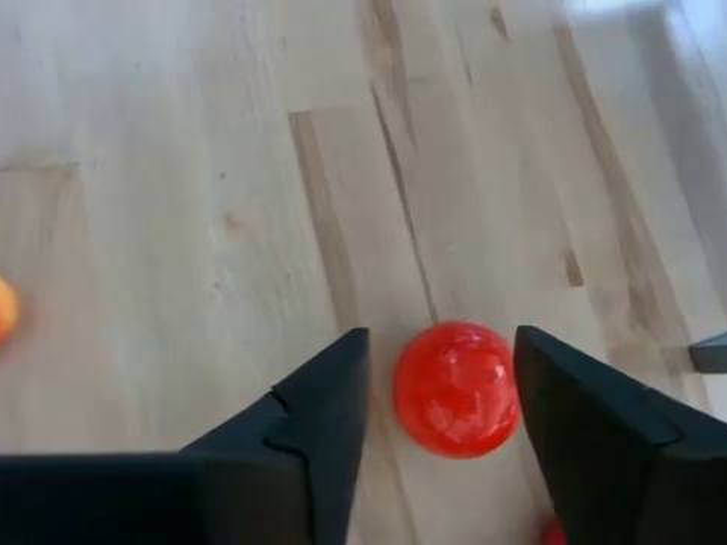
* **the small red round fruit at (455, 389) depth value:** 18.1 centimetres
* **farther-by the surface at (108, 35) vs the surface at (340, 465):** 14.2 centimetres
* **the surface at (496, 429) z-depth:** 17.9 centimetres
